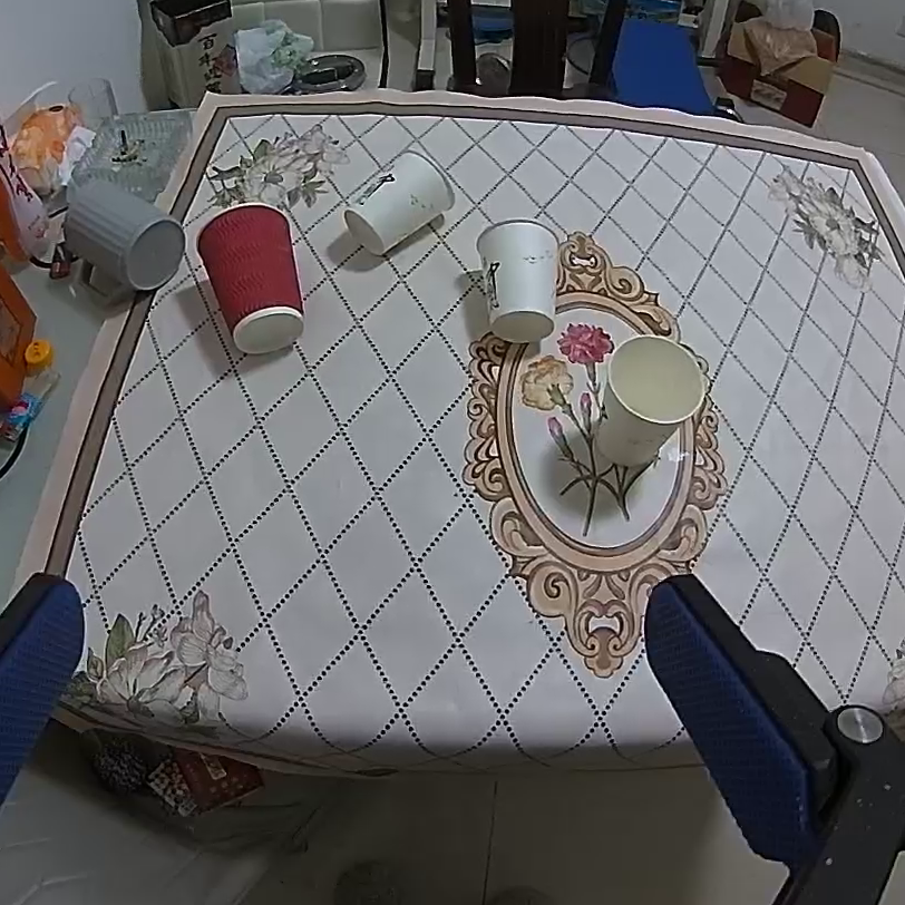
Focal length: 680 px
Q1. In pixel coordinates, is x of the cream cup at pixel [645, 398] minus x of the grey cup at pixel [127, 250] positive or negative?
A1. Positive.

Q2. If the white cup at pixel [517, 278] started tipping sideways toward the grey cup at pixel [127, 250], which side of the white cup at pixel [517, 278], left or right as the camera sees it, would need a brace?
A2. Left.

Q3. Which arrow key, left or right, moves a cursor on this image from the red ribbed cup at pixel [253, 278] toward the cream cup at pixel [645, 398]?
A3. Right.

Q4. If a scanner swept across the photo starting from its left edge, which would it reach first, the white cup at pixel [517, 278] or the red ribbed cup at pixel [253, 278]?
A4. The red ribbed cup.

